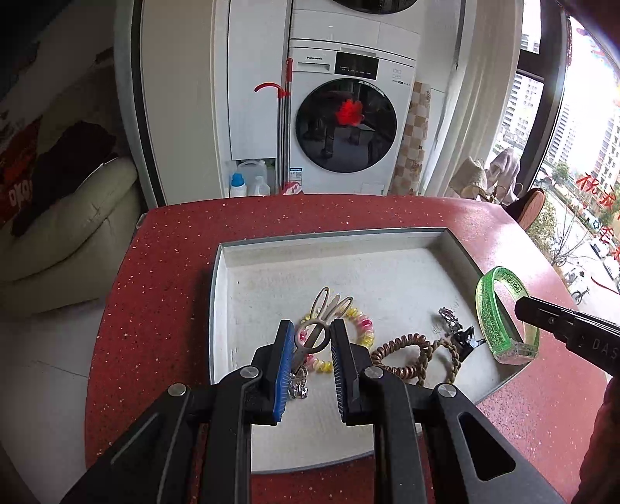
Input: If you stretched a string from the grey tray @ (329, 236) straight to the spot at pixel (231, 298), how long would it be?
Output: Roughly 12.3 centimeters
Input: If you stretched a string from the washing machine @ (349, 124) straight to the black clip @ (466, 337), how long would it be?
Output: Roughly 107.6 centimeters
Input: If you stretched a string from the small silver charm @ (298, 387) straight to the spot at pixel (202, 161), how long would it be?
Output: Roughly 84.2 centimeters
